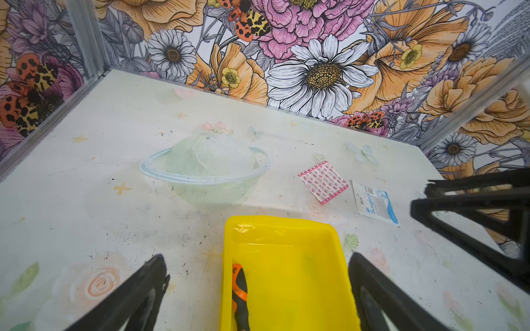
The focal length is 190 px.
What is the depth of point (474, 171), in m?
0.641
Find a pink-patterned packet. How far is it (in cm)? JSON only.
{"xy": [322, 180], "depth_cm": 46.9}
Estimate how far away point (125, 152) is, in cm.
35.8
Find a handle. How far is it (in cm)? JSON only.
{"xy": [240, 298], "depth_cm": 24.6}
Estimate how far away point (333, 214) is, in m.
0.414
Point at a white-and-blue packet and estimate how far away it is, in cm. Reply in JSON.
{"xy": [375, 203], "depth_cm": 46.7}
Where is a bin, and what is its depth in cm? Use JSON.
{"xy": [286, 272], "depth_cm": 30.5}
